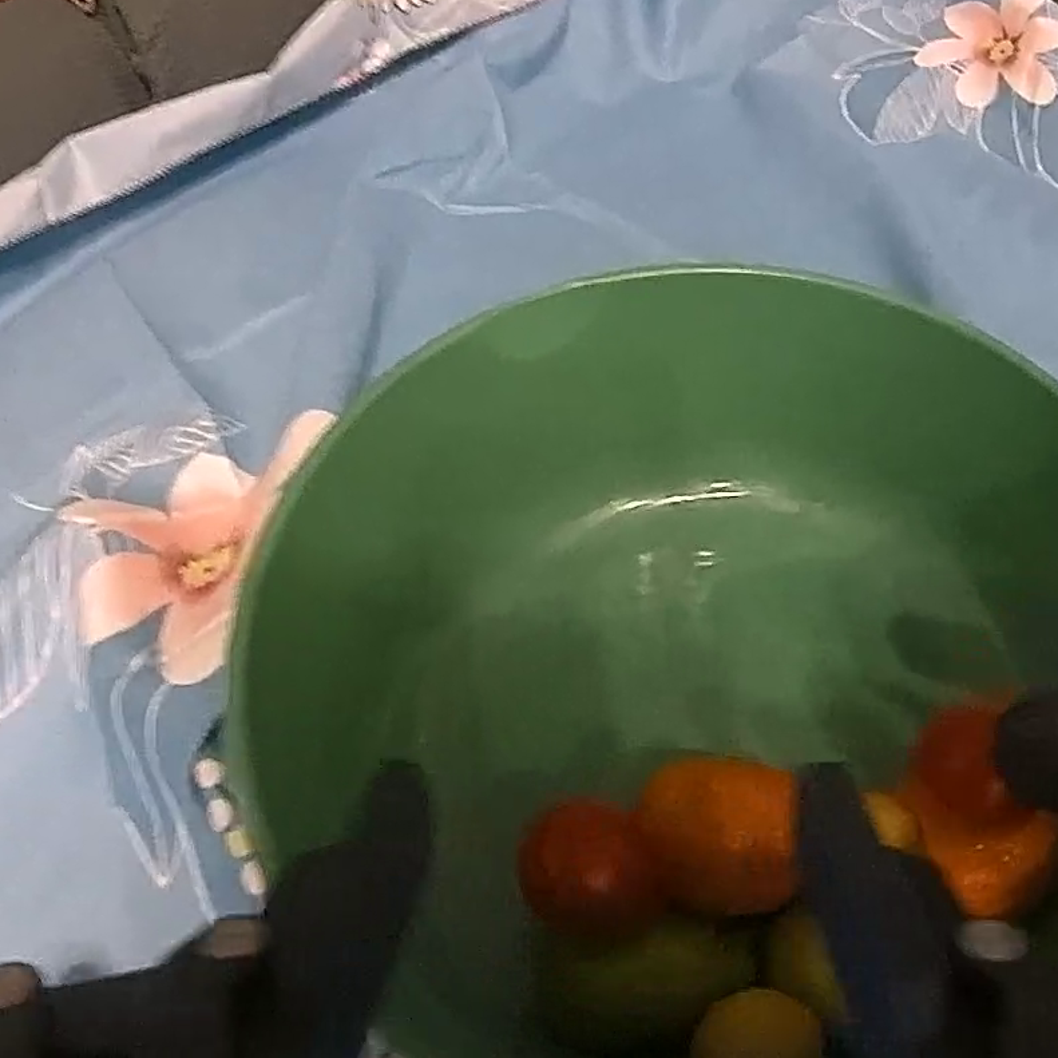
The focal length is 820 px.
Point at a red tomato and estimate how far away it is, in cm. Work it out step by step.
Position in the image: (589, 864)
Endpoints: (522, 892), (649, 849)
Size in pixels = sqrt((649 - 522)^2 + (892 - 849)^2) = 134 px
Physical size ≈ 2.7 cm
Depth = focal length * physical size / size in pixels = 820 * 2.7 / 134 = 16.5 cm
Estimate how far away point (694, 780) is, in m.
0.17
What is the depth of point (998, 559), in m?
0.21
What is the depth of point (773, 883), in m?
0.16
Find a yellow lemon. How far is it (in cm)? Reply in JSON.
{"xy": [756, 1045], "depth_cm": 13.6}
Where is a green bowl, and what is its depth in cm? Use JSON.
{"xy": [716, 289], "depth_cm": 21.1}
